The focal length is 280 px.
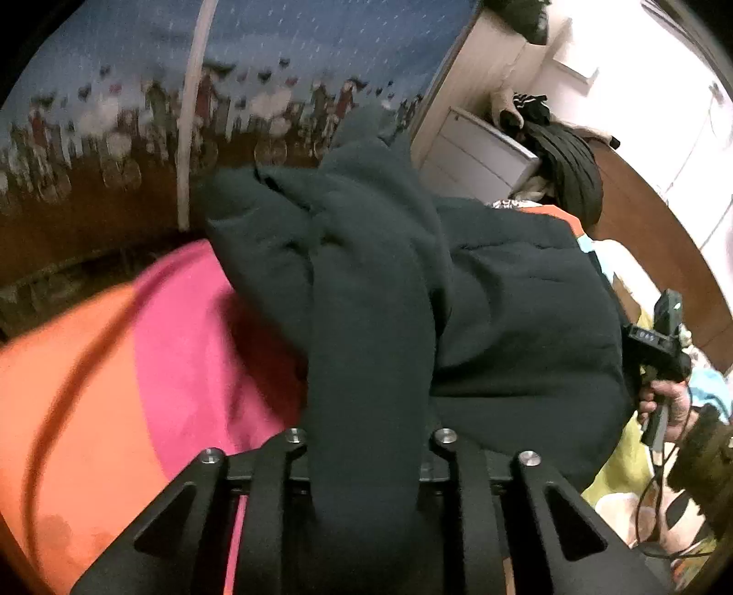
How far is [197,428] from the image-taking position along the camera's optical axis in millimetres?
140

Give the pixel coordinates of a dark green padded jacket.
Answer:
(505, 321)

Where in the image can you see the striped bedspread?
(83,413)

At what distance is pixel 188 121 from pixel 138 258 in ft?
1.379

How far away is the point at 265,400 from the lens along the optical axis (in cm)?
16.6

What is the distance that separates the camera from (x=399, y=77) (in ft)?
2.046

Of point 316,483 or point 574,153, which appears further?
point 574,153

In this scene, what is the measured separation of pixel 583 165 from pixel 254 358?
121.4cm

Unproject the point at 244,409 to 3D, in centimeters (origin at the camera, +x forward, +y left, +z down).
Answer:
(15.8, 8.0, 6.4)

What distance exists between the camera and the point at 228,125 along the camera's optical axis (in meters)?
0.447

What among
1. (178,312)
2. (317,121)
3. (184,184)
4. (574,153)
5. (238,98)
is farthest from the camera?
(574,153)

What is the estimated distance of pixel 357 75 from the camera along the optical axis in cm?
52.9

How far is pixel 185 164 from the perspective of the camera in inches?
17.89

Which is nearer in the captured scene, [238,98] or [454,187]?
[238,98]

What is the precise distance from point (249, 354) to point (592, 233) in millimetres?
1459

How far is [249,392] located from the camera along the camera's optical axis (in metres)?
0.166

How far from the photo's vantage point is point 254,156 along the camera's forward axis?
0.565 m

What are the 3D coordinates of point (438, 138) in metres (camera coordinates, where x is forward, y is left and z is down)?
(1.010, -0.287, -0.716)

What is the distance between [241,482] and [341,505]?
0.097ft
